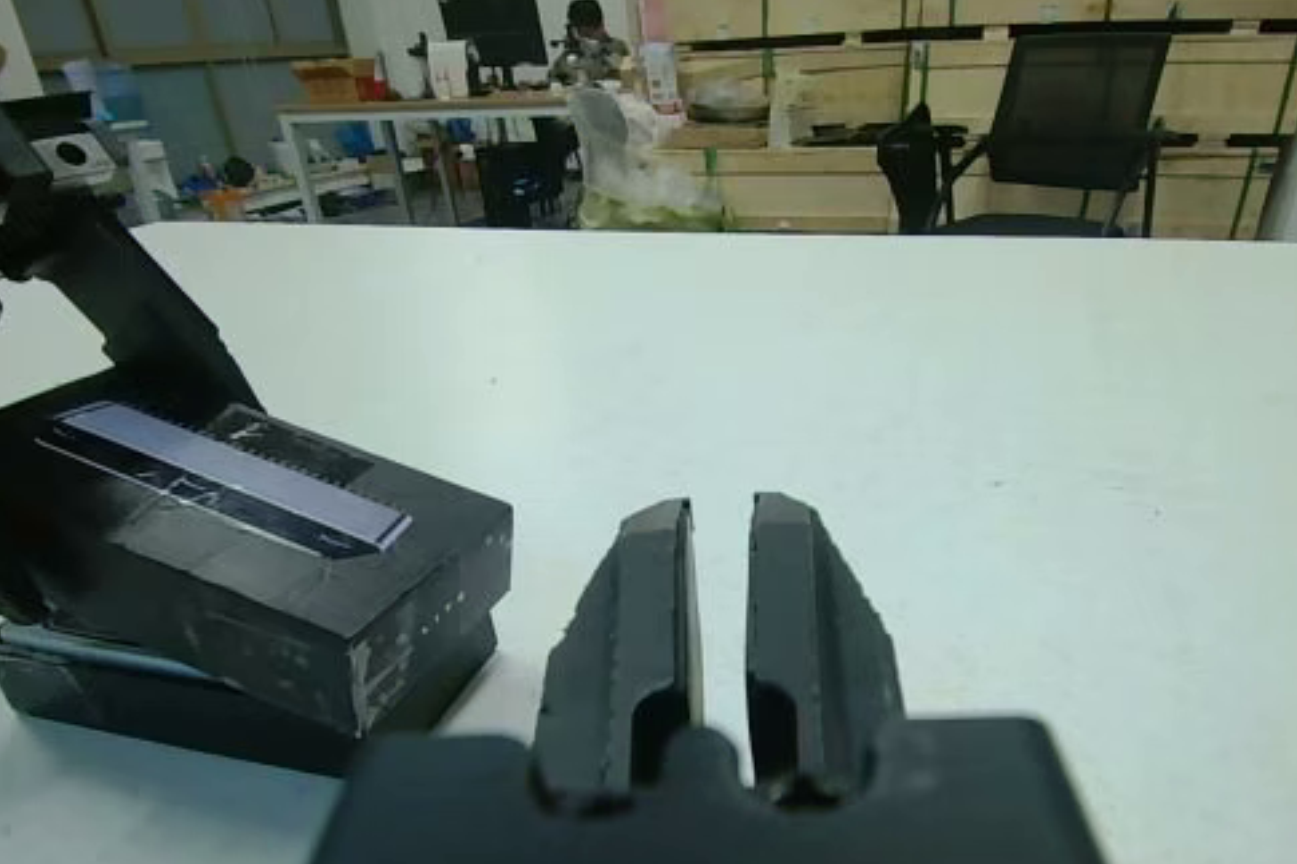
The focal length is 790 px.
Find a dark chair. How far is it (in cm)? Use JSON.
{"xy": [1054, 119], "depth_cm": 200.4}
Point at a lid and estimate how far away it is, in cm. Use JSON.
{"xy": [266, 530], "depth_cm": 16.0}
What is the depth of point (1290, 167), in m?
2.07
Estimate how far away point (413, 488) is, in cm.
17.8
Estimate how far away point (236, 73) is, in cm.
402.3
